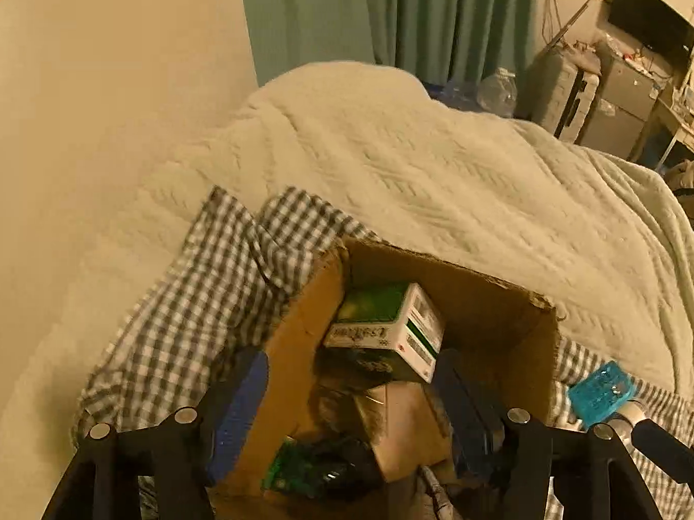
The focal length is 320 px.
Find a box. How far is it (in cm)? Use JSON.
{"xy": [390, 327], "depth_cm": 26.5}
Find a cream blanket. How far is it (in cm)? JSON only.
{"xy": [586, 228], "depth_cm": 41.3}
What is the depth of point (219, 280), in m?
0.337
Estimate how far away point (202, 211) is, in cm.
36.2
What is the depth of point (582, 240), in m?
0.405
